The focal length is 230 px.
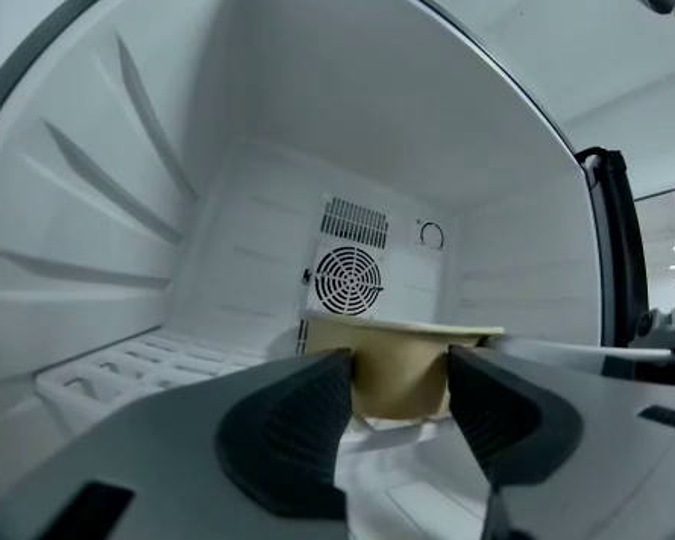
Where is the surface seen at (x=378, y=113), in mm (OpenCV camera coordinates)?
(31, -142, 176)

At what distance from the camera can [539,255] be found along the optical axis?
19.9cm

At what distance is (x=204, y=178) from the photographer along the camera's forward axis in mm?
207

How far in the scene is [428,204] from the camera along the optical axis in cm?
31.3

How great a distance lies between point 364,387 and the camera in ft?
0.33

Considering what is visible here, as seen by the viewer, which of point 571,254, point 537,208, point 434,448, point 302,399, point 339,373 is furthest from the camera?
point 434,448

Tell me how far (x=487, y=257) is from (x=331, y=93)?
27.9cm

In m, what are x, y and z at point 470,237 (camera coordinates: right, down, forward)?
(0.200, -0.047, 0.303)

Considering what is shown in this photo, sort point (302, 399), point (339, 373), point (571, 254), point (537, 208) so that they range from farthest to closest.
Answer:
point (537, 208) → point (571, 254) → point (339, 373) → point (302, 399)

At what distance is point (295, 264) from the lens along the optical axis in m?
0.26

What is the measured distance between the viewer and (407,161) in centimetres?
23.3

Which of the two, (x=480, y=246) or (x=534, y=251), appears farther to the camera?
(x=480, y=246)

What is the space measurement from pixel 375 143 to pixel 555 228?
0.23 meters

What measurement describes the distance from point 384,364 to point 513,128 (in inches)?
8.67

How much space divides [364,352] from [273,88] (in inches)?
8.66

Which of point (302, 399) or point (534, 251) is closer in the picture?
point (302, 399)

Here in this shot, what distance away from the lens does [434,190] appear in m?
0.28

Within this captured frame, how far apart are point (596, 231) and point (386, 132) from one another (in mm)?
253

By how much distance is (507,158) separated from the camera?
0.18 m

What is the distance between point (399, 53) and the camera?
0.12 meters

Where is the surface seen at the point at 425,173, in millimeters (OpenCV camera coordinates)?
(104, -118, 247)

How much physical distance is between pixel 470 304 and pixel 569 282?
0.14 meters

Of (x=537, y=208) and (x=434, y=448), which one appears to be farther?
(x=434, y=448)
